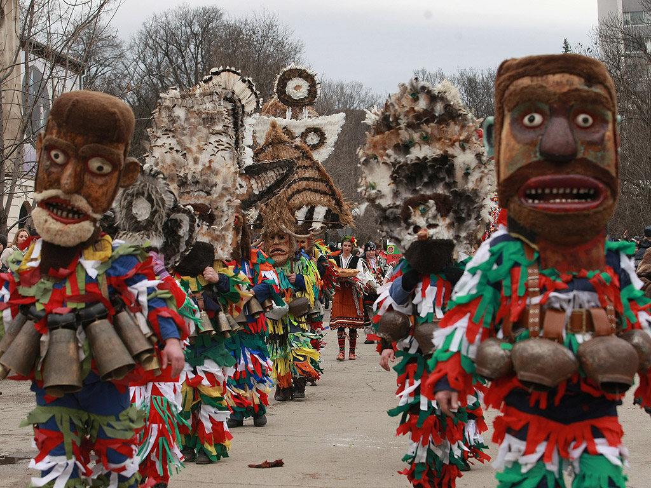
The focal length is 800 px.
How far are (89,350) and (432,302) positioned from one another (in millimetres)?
2275

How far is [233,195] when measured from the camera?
260 inches

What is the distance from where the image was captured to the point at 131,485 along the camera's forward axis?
14.2 ft

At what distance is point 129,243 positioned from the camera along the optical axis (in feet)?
16.0

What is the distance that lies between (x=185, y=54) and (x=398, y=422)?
26.4 meters

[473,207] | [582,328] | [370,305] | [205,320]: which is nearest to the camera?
[582,328]

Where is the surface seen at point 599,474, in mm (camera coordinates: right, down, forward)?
(1202, 1009, 3506)

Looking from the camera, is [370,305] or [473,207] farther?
[370,305]

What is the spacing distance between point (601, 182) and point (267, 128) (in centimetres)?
646

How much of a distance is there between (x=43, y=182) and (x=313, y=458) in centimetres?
348

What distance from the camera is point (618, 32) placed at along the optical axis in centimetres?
2300

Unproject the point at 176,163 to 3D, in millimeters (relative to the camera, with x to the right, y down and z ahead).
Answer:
(-1209, -652, 6492)

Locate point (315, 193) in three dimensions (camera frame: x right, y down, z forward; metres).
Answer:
(-0.12, -0.59, 9.30)

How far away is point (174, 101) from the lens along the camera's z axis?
6602mm

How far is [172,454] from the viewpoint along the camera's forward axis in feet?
18.0

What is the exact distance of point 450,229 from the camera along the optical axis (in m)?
5.31

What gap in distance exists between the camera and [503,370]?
3.60 meters

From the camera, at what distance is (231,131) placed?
22.1ft

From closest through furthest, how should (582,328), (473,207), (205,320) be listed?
(582,328) → (473,207) → (205,320)

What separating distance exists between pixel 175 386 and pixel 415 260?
1.98 meters

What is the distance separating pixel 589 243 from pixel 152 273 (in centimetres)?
226

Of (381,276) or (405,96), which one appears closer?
(405,96)

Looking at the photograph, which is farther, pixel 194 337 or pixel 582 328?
pixel 194 337
